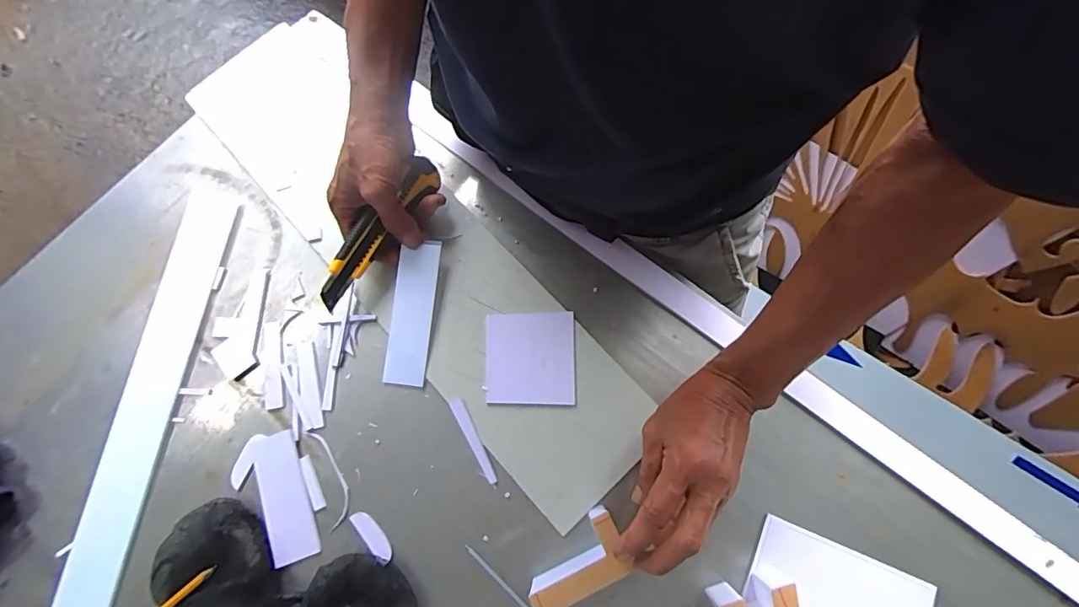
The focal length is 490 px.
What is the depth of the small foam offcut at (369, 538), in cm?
42.4
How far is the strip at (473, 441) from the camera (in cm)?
44.0
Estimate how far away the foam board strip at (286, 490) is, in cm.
43.1
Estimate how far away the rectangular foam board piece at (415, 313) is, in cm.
46.0
